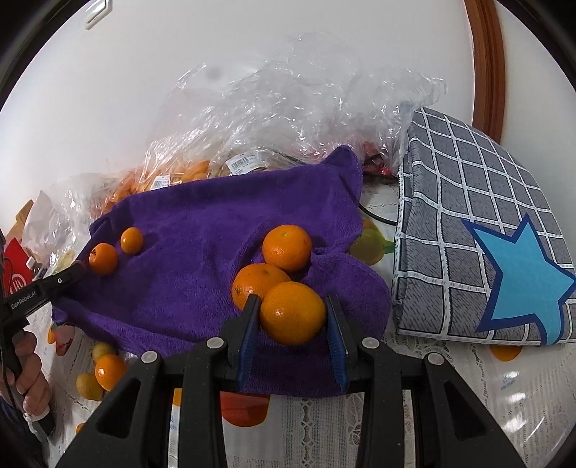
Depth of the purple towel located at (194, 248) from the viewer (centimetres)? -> 21.8
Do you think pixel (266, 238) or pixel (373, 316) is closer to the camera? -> pixel (373, 316)
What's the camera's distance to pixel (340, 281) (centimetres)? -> 13.5
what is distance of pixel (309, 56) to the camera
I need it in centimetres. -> 19.1
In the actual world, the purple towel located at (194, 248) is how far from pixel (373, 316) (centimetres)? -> 18.7
